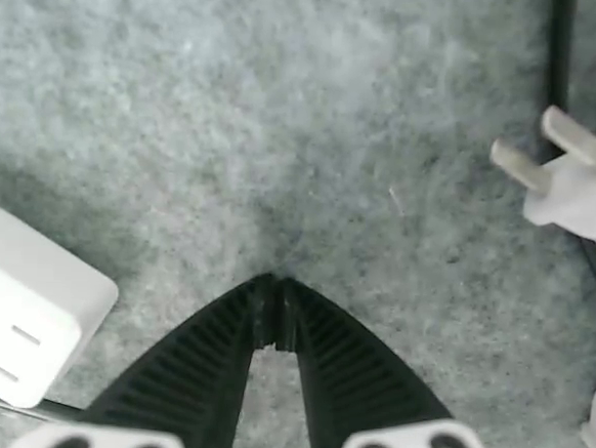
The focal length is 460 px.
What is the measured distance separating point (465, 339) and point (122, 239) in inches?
3.58

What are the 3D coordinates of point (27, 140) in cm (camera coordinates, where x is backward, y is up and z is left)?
(-10.4, 1.8, 6.0)

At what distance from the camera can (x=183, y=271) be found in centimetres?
11.6

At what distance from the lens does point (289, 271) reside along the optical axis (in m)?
0.12

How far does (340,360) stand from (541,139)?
2.55 inches

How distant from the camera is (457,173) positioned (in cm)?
10.4

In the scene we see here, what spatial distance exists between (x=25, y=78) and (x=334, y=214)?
7.3 cm

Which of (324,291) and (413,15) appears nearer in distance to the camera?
(413,15)

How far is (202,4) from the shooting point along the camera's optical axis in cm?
9.2

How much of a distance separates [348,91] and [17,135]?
74mm

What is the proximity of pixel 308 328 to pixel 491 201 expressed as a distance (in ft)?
0.17

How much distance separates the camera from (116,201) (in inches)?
4.30

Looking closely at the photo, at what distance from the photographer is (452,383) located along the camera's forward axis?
4.99 inches

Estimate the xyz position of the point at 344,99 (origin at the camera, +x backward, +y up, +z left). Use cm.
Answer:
(-9.8, 2.7, -1.0)

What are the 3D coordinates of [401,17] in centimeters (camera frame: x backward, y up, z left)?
(-9.2, 4.1, -2.1)

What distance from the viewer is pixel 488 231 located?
0.358 ft

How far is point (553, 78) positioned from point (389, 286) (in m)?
0.06

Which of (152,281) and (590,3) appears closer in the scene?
(590,3)

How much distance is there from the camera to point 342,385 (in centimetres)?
9.1

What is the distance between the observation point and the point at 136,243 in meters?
0.11

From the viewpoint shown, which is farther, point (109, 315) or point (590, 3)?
point (109, 315)
